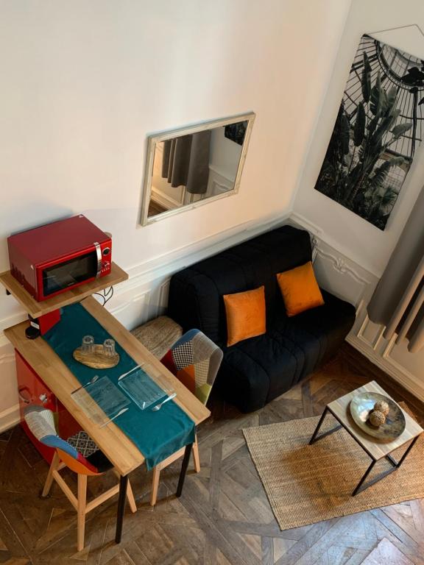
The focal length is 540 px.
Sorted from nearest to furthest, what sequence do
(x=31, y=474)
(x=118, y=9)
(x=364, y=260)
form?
(x=118, y=9) < (x=31, y=474) < (x=364, y=260)

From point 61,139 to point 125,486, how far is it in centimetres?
171

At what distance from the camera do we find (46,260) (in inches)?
102

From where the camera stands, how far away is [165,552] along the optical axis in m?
2.99

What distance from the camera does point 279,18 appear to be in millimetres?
3145

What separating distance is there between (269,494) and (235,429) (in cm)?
50

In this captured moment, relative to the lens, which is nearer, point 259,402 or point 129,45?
point 129,45

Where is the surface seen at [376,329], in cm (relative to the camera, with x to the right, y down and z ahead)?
(129, 37, 423)

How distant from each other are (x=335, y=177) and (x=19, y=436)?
9.19 feet

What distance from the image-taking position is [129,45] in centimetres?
259

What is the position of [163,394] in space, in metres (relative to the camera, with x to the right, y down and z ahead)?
(-0.25, 0.59, 2.82)

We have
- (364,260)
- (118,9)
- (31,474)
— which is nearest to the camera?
(118,9)

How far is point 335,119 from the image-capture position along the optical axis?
385 centimetres

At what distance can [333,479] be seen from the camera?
3490mm

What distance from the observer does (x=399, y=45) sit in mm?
3322

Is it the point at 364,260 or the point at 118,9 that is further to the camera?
the point at 364,260

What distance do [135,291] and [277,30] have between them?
183 cm

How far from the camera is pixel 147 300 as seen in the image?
373 centimetres

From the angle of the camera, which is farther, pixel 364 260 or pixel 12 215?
pixel 364 260

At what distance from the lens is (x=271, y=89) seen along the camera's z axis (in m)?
3.46

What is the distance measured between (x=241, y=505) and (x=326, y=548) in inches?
21.4

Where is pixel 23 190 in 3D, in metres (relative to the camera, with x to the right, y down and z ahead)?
(-0.91, -0.45, 2.61)

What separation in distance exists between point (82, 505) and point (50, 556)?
38cm
